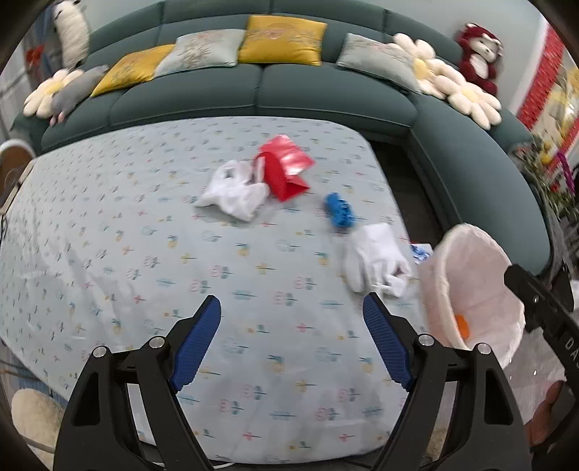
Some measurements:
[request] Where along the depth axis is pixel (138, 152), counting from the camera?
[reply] Depth: 14.1 in.
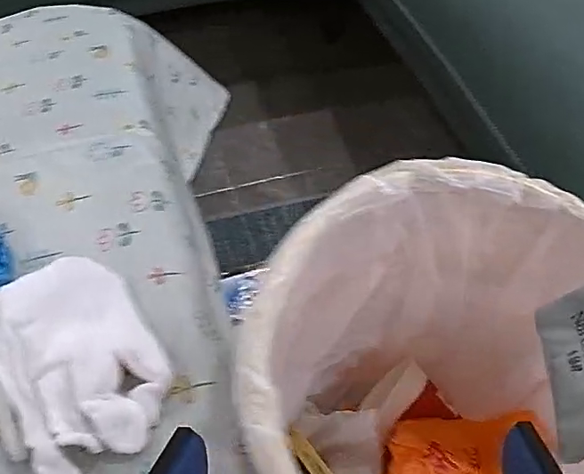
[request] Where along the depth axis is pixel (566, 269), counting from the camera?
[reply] Depth: 12.5 in.
